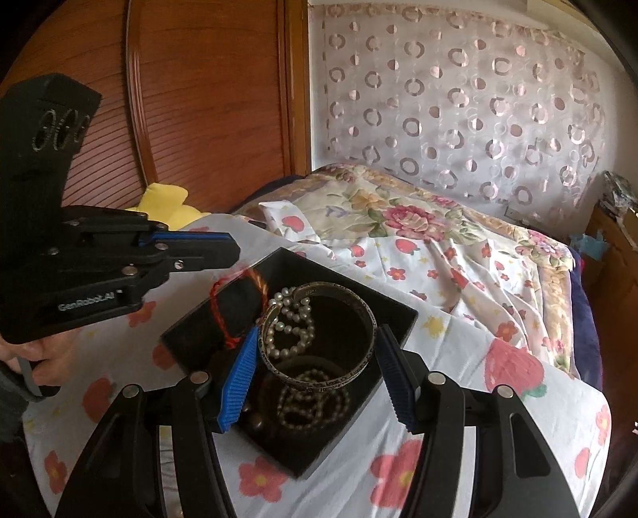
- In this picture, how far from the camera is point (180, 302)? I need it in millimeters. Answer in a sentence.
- Point (180, 302) sits 240 millimeters from the camera.
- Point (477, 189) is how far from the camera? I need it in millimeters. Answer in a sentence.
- Measured from the camera, point (477, 189) is 1474 millimeters away.
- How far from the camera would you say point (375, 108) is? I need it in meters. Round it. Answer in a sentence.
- The camera sees point (375, 108) at a depth of 1.56 meters.
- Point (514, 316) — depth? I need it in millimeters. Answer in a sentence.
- In camera coordinates, point (514, 316) has a depth of 487 millimeters.
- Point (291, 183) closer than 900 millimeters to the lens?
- no
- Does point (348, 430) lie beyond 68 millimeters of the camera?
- yes
